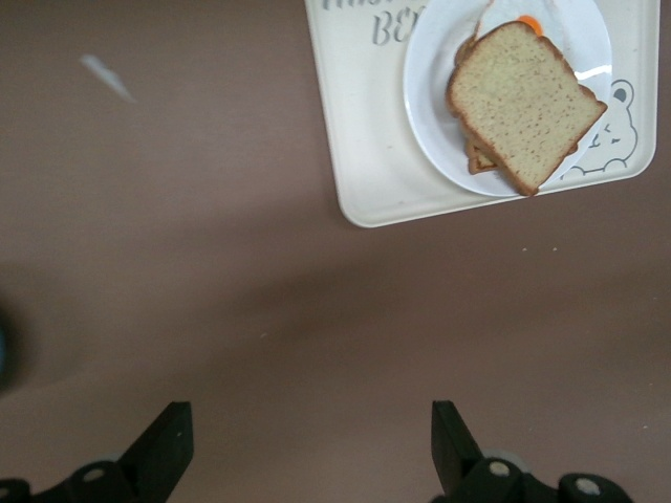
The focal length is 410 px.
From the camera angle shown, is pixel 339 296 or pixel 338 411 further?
pixel 338 411

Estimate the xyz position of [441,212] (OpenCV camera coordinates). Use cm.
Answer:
(11.4, -4.9, 45.0)

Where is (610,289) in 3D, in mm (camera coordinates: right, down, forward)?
(344, 42, 509)

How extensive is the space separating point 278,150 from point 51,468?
425 millimetres

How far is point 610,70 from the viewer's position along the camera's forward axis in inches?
17.67

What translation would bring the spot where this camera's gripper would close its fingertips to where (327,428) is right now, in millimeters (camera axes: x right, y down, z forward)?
(-3, 144, 322)

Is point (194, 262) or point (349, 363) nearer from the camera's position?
point (194, 262)

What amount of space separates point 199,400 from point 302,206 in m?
0.246

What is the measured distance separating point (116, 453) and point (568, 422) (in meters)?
0.566

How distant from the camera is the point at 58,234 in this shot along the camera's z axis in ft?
1.291

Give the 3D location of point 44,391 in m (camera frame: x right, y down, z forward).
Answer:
(-0.309, 0.142, 0.423)

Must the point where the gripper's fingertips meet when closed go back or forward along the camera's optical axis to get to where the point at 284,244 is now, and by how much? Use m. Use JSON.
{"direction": "forward", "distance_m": 0.268}

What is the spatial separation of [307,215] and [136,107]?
0.192m

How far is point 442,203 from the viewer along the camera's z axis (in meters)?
0.451

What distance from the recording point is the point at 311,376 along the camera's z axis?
46.9cm

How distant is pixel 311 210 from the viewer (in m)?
0.429

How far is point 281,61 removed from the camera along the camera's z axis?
0.395 meters

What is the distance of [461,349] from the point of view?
49.3 cm

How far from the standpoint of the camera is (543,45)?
1.218 ft

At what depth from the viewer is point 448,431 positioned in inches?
4.90

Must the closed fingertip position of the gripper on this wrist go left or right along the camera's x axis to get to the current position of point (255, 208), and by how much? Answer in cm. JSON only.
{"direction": "left", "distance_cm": 7.6}

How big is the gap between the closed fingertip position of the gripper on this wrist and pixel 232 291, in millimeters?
290

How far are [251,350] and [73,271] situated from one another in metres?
0.196

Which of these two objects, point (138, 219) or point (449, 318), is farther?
point (449, 318)

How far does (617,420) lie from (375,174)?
0.483 m
